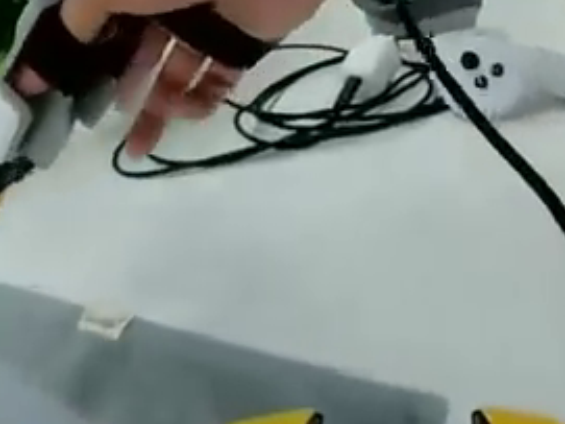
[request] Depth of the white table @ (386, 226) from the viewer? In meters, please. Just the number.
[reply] 0.239
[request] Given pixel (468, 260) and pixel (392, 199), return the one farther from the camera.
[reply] pixel (392, 199)
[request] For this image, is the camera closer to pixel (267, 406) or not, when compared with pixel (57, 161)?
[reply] yep
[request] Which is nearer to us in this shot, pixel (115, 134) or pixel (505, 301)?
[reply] pixel (505, 301)
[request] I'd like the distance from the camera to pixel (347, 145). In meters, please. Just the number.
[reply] 0.316
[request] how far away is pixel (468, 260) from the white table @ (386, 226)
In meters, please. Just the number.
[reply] 0.051
